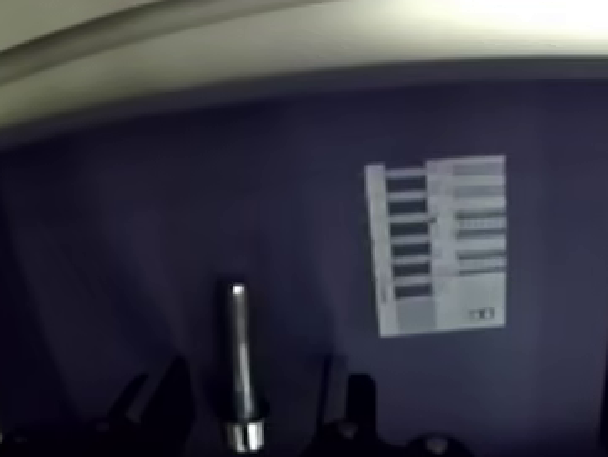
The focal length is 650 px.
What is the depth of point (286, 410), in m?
0.195
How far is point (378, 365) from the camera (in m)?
0.188
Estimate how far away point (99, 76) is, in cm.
15.0
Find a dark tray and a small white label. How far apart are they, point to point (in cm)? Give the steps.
Dark tray: at (93, 212), depth: about 16.2 cm
Small white label: at (434, 200), depth: about 16.3 cm
Gap in the image plane: about 9.2 cm
Depth gap = 16.3 - 16.2 = 0.1 cm
Straight-line distance = sqrt(gap in the image plane^2 + depth gap^2) = sqrt(9.2^2 + 0.1^2) = 9.2 cm
